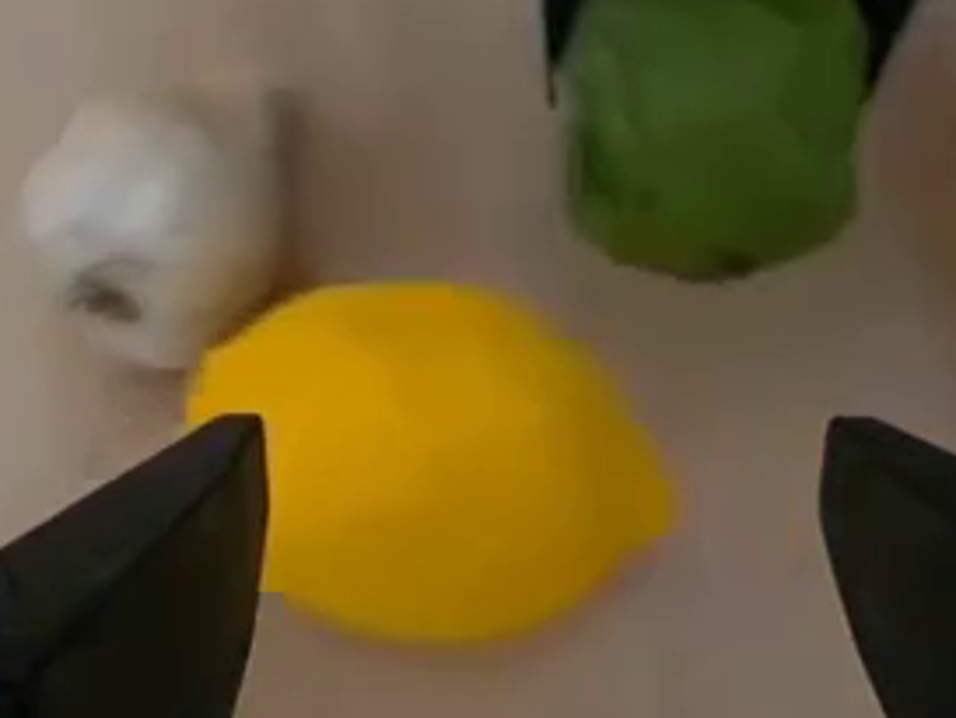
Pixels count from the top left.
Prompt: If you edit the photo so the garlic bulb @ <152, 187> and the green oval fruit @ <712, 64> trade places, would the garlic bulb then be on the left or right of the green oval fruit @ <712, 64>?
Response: right

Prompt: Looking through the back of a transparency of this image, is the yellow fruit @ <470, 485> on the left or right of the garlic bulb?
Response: left

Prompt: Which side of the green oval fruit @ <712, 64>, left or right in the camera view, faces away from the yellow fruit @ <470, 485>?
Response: right

